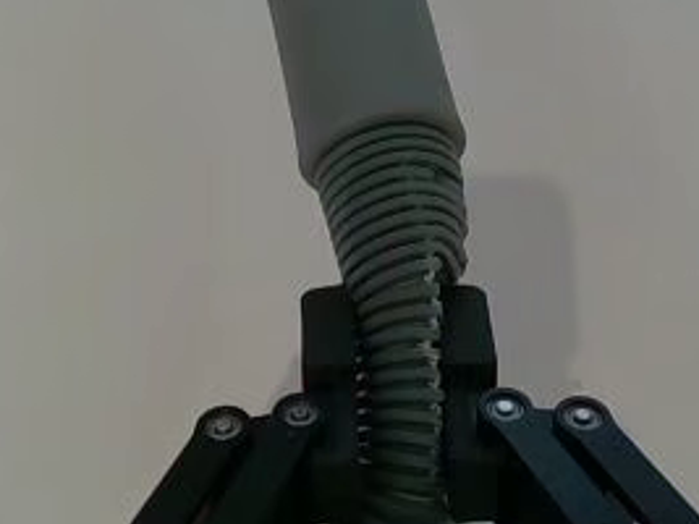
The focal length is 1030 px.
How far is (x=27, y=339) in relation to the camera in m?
0.257

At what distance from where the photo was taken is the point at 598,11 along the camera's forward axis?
1.119ft

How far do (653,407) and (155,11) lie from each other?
18.1 cm

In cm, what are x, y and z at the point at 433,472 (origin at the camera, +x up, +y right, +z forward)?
(-3.2, 1.3, 15.7)

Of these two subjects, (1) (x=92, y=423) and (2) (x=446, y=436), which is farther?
(1) (x=92, y=423)

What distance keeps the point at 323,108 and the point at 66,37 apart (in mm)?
144

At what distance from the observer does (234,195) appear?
0.281 meters

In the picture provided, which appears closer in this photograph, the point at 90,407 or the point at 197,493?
the point at 197,493

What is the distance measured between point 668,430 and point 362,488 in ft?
0.469

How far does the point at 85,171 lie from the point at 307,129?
0.117 m

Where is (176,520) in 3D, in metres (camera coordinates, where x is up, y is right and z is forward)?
(-0.034, -0.023, 0.139)

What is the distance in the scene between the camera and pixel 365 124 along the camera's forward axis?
6.90 inches

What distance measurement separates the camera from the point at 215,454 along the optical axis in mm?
146

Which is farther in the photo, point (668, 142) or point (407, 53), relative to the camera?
point (668, 142)

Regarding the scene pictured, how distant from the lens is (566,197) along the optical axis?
304 millimetres

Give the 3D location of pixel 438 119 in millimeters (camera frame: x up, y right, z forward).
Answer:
(25, 15, 177)

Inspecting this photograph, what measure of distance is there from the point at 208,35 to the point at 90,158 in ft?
0.175

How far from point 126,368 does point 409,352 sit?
112 mm

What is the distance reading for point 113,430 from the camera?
0.250 m

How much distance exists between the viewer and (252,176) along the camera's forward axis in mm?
284

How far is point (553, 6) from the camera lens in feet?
1.112
